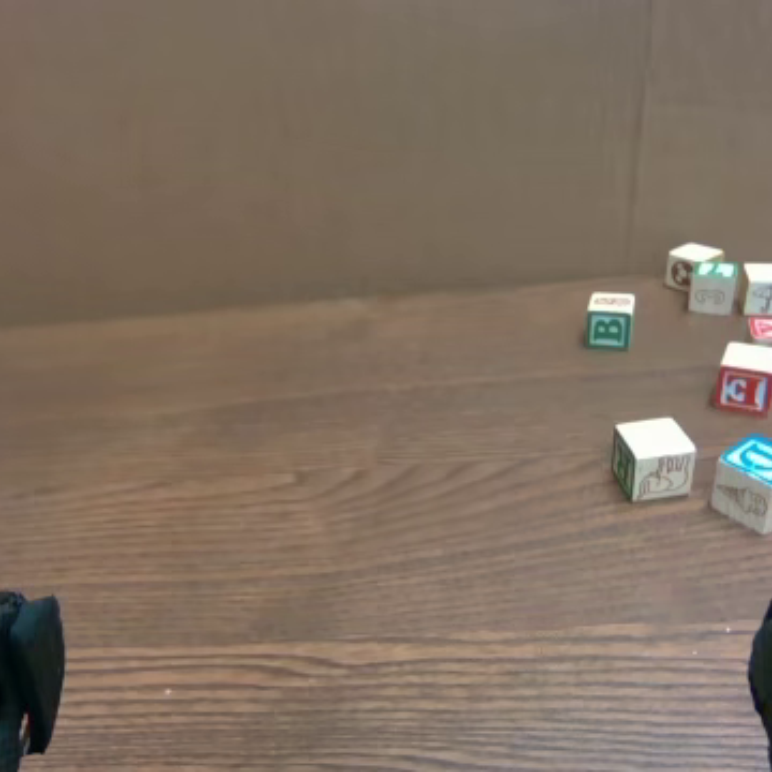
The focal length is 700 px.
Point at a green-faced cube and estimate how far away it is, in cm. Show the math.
Pixel: (614, 303)
Edges: (607, 349), (612, 293)
Size in the image = sqrt((612 - 607)^2 + (349 - 293)^2) = 56 px
Physical size ≈ 3.9 cm
Distance from the camera = focal length * physical size / size in the image = 700 * 3.9 / 56 = 48.8 cm
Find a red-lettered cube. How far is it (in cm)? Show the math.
Pixel: (747, 382)
Edges: (741, 410), (753, 347)
Size in the image = sqrt((753 - 741)^2 + (410 - 347)^2) = 64 px
Physical size ≈ 3.8 cm
Distance from the camera = focal length * physical size / size in the image = 700 * 3.8 / 64 = 41.6 cm
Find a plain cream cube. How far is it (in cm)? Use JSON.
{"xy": [770, 279], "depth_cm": 49.6}
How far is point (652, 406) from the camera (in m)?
0.427
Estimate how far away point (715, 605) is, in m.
0.293
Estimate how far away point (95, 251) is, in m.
0.659
